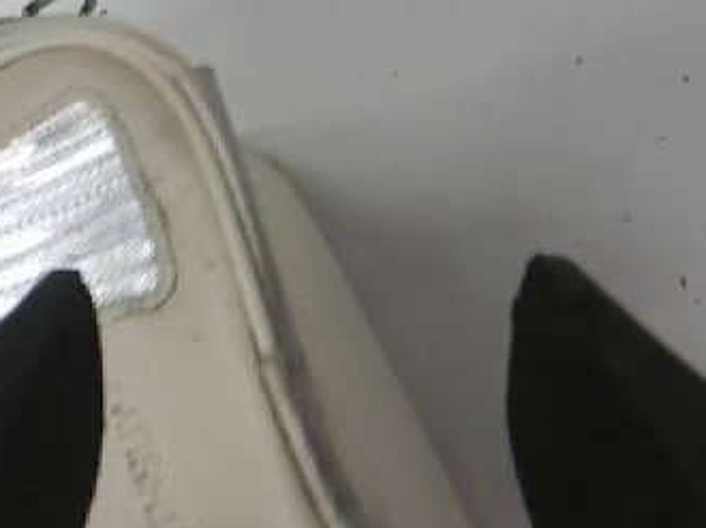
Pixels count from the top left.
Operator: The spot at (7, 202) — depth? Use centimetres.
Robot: The spot at (7, 202) sits about 21.1 cm away.
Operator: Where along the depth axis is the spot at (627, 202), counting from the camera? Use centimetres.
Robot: Around 30.1 cm.
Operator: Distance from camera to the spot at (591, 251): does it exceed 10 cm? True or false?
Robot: True.
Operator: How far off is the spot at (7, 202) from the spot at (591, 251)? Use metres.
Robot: Looks like 0.165 m.
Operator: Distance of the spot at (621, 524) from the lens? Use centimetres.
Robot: Approximately 9.0 cm.
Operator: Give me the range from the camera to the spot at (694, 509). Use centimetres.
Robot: Around 7.6 cm.
